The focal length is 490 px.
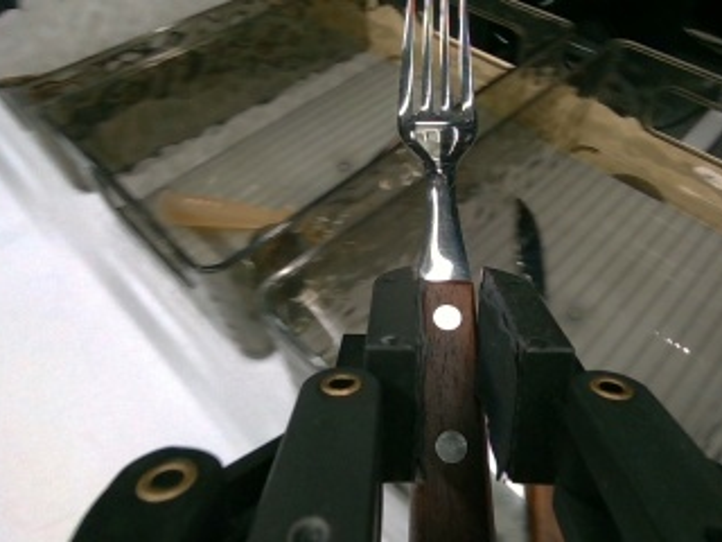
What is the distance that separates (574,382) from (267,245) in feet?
0.487

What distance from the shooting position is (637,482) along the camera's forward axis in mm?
49

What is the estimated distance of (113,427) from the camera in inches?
9.19

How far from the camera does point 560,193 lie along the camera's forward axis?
0.992ft

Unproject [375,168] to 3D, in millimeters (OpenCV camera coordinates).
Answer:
(7, -46, 219)

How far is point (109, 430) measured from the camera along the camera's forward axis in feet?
0.765

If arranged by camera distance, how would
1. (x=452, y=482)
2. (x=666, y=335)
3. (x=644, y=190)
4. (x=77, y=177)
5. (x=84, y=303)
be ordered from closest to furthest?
(x=452, y=482)
(x=666, y=335)
(x=84, y=303)
(x=644, y=190)
(x=77, y=177)

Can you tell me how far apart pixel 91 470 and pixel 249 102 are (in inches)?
9.83

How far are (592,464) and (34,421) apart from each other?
0.259 m

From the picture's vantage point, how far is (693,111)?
0.875ft

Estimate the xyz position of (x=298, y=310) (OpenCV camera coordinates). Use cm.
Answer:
(-2.5, 1.6, 20.1)

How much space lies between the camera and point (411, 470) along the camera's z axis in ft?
0.242

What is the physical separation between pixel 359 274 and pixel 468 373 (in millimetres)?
135

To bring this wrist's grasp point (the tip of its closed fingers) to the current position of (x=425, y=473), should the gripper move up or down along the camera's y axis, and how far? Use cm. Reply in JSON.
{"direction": "down", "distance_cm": 2.7}

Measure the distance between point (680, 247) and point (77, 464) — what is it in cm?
32.8

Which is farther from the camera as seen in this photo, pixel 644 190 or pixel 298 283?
pixel 644 190

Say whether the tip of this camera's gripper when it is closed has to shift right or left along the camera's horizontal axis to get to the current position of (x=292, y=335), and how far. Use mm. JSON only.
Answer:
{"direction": "left", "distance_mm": 40}

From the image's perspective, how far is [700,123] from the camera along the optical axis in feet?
0.876

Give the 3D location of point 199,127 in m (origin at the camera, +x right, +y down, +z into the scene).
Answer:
(-0.110, -0.098, 0.345)

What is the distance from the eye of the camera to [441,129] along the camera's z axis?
0.117 metres

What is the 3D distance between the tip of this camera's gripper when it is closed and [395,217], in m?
0.107

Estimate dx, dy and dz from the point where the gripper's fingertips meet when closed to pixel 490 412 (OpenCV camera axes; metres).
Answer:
(0.004, 0.017, -0.031)

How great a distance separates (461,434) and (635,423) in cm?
3.1

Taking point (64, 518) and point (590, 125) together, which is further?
point (590, 125)

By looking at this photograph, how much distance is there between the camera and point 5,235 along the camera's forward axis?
0.314 meters

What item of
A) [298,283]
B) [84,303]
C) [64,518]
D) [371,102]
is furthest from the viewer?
[371,102]

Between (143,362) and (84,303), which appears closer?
(143,362)
